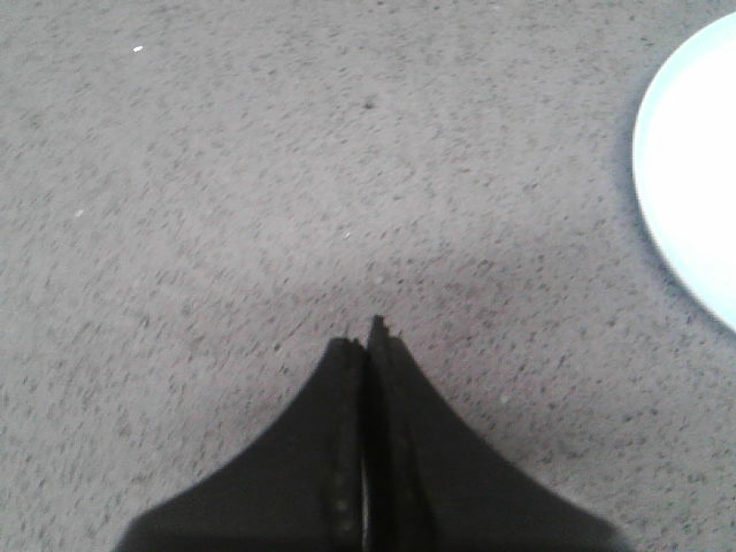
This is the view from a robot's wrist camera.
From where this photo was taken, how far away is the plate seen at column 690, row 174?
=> 26.4 centimetres.
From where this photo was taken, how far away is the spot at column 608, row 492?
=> 23.0 centimetres.
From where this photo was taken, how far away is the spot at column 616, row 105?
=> 28.3 centimetres.
